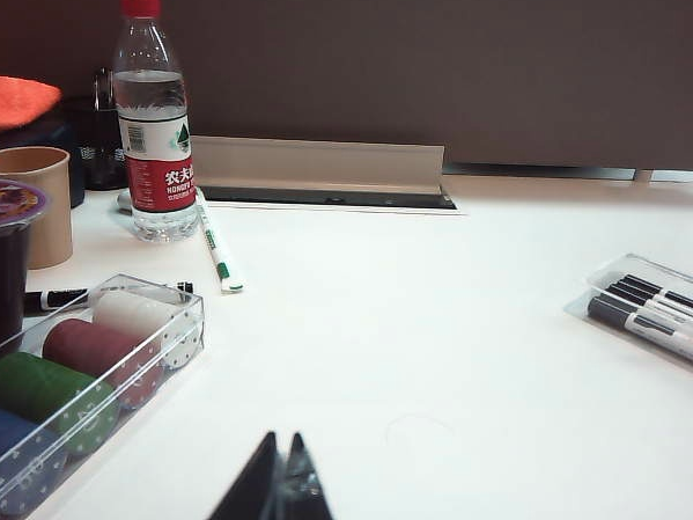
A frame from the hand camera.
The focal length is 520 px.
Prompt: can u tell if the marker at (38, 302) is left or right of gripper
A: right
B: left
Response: B: left

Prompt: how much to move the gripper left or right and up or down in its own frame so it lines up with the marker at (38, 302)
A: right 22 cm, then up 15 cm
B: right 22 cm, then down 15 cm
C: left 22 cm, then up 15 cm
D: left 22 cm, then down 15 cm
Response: D: left 22 cm, then down 15 cm

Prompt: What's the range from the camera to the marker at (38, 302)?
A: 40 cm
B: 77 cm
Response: A: 40 cm

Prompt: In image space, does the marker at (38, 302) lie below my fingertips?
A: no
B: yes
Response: A: no

